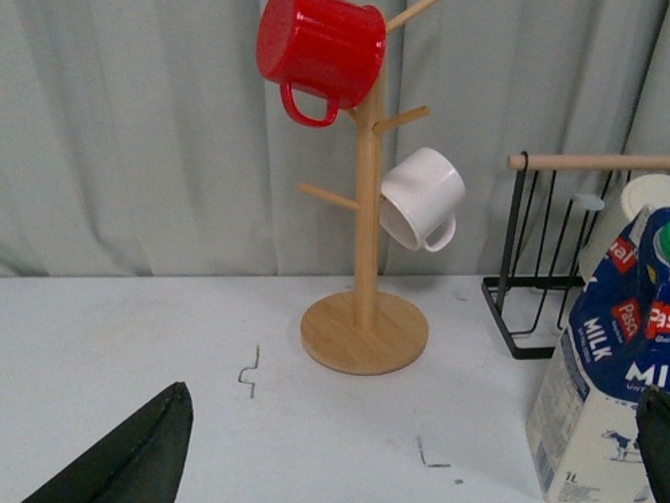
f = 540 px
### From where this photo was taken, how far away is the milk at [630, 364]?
27.9 cm.

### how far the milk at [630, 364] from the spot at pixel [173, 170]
43.5 cm.

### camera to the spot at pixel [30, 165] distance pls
53.6 cm.

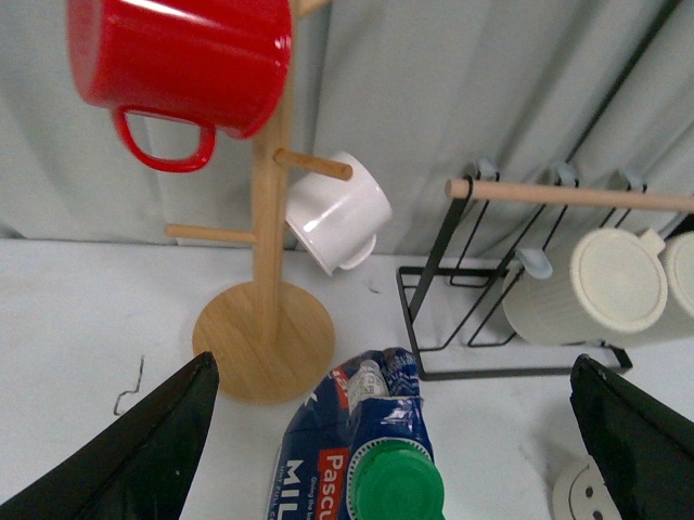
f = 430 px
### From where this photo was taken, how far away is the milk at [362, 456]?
14.2 cm.

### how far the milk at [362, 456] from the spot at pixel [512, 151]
30.8 cm.

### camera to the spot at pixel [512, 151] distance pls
36.7 cm.

